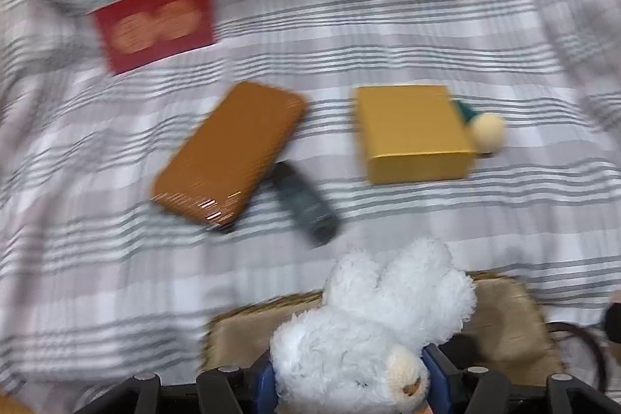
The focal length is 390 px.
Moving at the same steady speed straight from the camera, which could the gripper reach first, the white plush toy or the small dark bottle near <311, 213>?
The white plush toy
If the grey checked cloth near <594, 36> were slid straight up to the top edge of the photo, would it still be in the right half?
Yes
